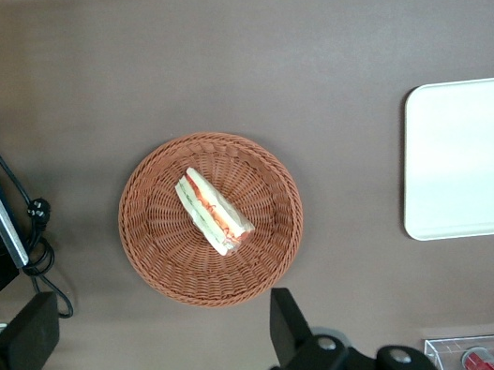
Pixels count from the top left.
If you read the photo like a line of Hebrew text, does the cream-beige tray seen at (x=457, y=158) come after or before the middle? before
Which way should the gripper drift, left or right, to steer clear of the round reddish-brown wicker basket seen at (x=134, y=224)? right
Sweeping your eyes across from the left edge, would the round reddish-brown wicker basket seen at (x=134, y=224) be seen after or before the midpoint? before
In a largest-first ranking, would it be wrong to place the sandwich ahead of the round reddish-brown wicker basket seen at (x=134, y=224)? yes
